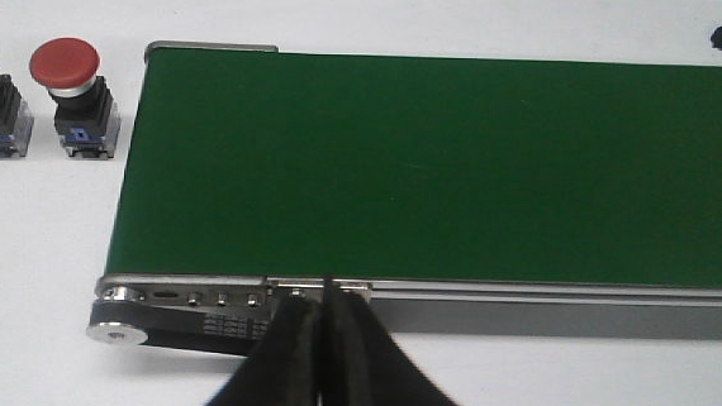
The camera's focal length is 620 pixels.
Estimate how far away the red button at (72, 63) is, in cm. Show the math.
Actual size: about 3.7 cm
Opposite edges: (31, 63), (99, 63)
Size in pixels = 99 - 31 = 68 px
Distance = focal length * actual size / size in pixels = 620 * 3.7 / 68 = 33.7 cm
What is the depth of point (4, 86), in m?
0.387
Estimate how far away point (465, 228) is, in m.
0.321
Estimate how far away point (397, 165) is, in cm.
34.1
